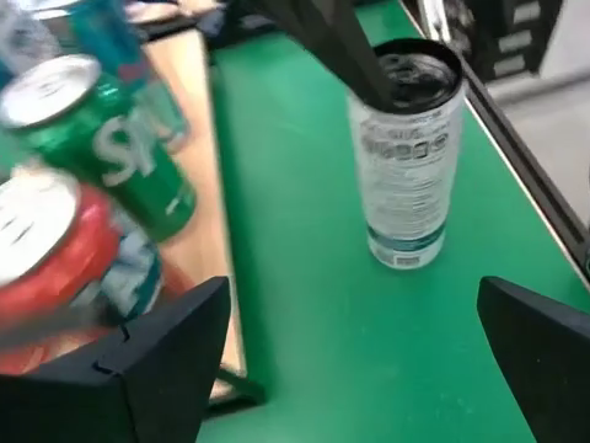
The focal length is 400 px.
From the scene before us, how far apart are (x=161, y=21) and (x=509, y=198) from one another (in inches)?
16.91

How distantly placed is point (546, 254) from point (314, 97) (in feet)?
0.90

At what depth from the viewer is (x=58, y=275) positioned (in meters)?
0.15

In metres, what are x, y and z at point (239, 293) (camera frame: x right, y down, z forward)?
(-0.045, 0.058, 0.324)

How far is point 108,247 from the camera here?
0.562 feet

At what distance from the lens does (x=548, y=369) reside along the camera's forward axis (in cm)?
7.6

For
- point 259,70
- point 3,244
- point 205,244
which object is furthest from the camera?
point 259,70

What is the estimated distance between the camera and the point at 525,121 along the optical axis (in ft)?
4.39

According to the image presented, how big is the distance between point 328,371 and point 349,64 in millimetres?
205

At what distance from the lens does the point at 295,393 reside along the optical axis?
0.896 ft

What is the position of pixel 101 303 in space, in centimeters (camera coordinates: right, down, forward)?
(-8.2, 3.5, 17.2)

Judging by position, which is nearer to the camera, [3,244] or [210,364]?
[210,364]

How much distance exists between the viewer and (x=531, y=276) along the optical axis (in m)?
0.28

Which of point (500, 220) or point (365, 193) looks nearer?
point (365, 193)

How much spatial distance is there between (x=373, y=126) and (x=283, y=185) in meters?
0.20

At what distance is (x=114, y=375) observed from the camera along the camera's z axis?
59 mm

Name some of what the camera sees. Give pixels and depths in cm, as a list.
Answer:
- white-and-blue beverage can [406, 160]: 19.9 cm

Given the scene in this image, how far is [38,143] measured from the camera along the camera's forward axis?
0.20 m
